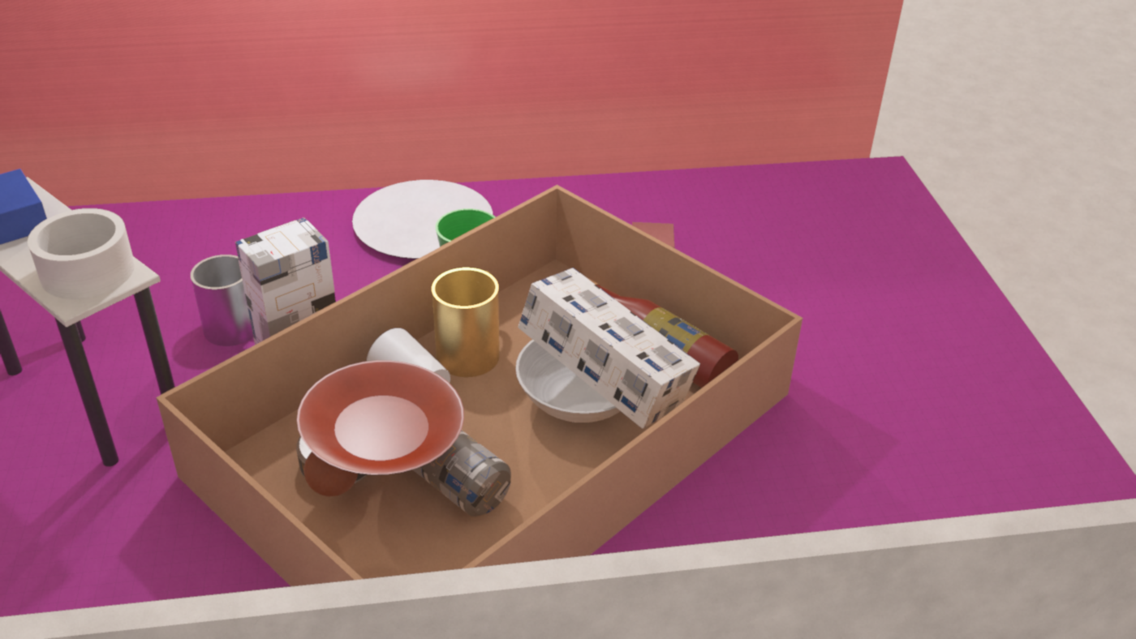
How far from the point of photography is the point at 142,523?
48.16 inches

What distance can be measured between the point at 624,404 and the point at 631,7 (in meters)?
0.768

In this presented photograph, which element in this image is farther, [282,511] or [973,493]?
[973,493]

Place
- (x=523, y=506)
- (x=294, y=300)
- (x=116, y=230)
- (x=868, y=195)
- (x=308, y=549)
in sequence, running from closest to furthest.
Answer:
(x=308, y=549) → (x=116, y=230) → (x=523, y=506) → (x=294, y=300) → (x=868, y=195)

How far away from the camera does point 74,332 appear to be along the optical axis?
1169mm

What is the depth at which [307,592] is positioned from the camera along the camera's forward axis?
73.2 cm

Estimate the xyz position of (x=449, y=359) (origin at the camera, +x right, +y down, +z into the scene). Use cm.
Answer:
(-14.4, 4.9, 140.0)

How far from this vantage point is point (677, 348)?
4.247 ft

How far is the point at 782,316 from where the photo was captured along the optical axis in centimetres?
134.4

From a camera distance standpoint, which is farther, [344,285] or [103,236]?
[344,285]

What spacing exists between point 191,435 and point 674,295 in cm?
61.6

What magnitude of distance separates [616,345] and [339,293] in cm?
45.8

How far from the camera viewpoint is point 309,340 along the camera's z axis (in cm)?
132.2

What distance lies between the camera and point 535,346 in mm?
1395

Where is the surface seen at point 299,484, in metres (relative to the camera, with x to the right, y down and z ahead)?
(-0.298, 0.183, 1.268)

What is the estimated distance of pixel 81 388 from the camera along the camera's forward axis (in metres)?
1.211

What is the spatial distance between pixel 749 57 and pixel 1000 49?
2851 mm
